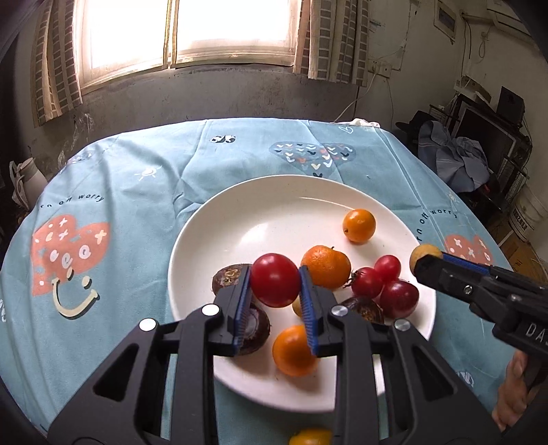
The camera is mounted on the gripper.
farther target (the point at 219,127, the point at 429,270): The point at 219,127
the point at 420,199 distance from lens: 30 cm
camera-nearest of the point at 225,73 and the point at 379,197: The point at 379,197
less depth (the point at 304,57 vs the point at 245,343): The point at 245,343
